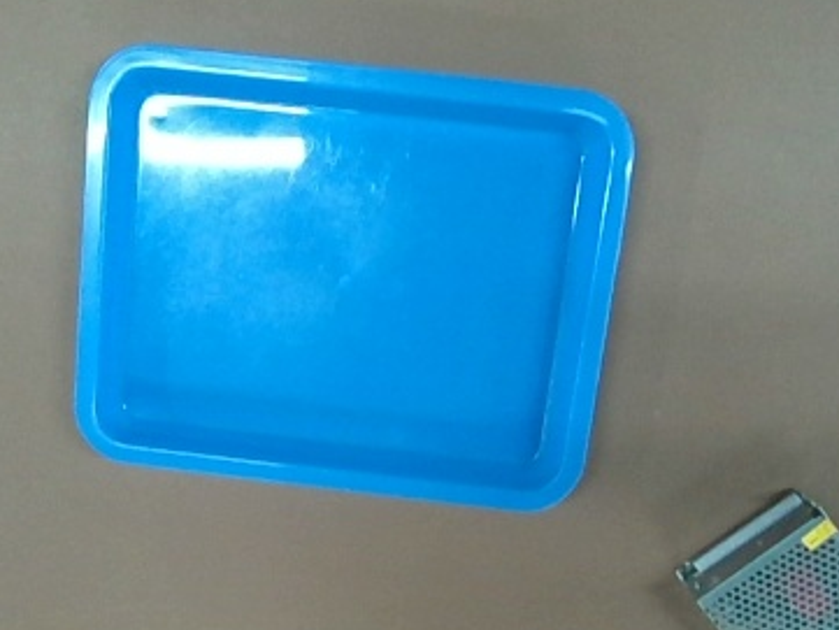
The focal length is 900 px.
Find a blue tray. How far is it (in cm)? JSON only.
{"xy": [349, 270], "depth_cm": 58.9}
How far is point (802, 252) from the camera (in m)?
0.575
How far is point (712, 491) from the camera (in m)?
0.609
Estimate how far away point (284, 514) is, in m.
0.624
